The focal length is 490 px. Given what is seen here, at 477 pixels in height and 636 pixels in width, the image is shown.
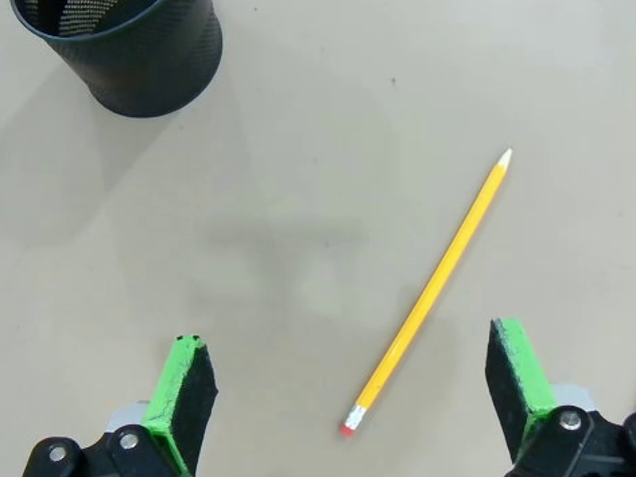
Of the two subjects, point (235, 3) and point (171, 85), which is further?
point (235, 3)

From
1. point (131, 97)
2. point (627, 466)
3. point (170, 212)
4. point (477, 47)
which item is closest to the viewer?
point (627, 466)

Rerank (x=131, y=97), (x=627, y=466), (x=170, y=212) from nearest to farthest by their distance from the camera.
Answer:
(x=627, y=466) < (x=131, y=97) < (x=170, y=212)

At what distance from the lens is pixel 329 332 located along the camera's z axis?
0.246 m

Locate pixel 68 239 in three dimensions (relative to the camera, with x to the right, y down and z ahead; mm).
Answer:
(-133, 1, 236)

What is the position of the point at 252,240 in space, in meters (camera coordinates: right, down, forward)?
(-0.033, 0.001, 0.245)

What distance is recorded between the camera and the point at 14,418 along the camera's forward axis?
226 millimetres

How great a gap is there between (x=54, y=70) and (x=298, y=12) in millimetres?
144

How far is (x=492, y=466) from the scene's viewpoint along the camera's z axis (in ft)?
0.818

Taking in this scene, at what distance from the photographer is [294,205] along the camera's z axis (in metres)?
0.248

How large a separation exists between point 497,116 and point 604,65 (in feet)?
0.324

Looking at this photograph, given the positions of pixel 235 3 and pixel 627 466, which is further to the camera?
pixel 235 3

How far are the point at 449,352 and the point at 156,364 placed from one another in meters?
0.154

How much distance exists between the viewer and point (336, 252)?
0.249 metres

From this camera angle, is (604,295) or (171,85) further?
(604,295)

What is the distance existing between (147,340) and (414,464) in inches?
6.20

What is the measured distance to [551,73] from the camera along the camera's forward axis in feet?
0.878

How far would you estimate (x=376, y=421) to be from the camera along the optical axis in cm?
24.5

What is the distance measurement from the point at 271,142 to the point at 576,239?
18.5cm

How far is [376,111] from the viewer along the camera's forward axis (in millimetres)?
255

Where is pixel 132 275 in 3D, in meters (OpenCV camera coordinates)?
(-0.095, 0.019, 0.238)

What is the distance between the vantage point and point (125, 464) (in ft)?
0.274

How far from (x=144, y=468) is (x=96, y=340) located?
0.173 m
